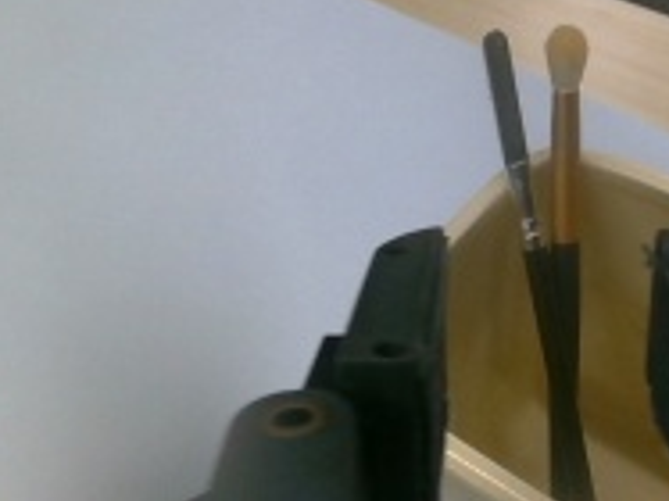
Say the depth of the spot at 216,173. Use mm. About 381mm
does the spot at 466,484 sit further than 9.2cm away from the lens Yep
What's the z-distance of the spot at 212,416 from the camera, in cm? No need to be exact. About 29cm
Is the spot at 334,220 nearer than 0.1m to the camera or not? Nope
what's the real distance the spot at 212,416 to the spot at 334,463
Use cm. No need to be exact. About 23cm
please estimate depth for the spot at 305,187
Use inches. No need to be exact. About 14in
